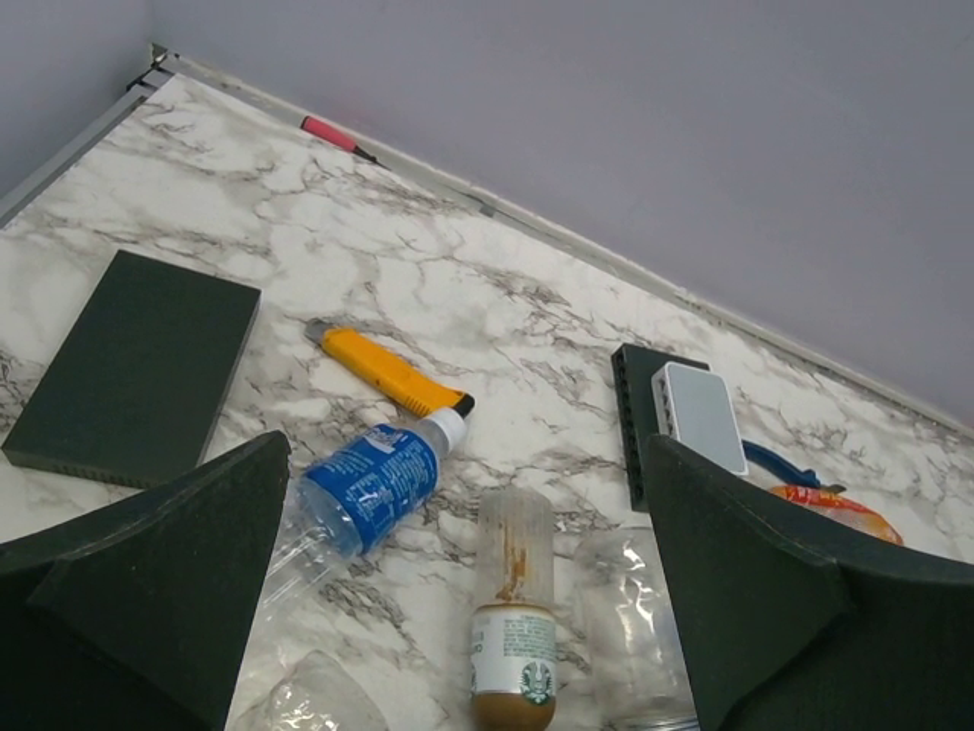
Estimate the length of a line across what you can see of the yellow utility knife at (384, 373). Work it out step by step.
Real size ~ 2.8 cm
Opposite edges: (377, 387), (395, 356)
Size in the image = sqrt((395 - 377)**2 + (387 - 356)**2) = 36 px
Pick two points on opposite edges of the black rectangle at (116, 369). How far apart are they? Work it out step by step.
Real size ~ 10.2 cm
Opposite edges: (60, 349), (220, 408)
Size in the image = sqrt((220 - 60)**2 + (408 - 349)**2) = 171 px
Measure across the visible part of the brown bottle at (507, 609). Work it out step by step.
Real size ~ 4.5 cm
Opposite edges: (478, 609), (550, 609)
Size in the image = 550 - 478 = 72 px
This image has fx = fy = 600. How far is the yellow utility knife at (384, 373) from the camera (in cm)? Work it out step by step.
Distance from the camera = focal length * real size / size in the image = 600 * 2.8 / 36 = 46.7 cm
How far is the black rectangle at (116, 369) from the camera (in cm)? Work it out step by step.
Distance from the camera = focal length * real size / size in the image = 600 * 10.2 / 171 = 35.8 cm
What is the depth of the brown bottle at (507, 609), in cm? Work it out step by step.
Distance from the camera = focal length * real size / size in the image = 600 * 4.5 / 72 = 37.5 cm
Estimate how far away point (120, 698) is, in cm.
8.3
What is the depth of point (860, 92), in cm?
50.8
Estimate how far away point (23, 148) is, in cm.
46.5
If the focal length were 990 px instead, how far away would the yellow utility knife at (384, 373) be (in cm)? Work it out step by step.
Distance from the camera = focal length * real size / size in the image = 990 * 2.8 / 36 = 77.0 cm
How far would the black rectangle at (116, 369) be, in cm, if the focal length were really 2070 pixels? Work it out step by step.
Distance from the camera = focal length * real size / size in the image = 2070 * 10.2 / 171 = 123.5 cm
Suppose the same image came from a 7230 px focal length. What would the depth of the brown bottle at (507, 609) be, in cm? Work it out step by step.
Distance from the camera = focal length * real size / size in the image = 7230 * 4.5 / 72 = 451.9 cm
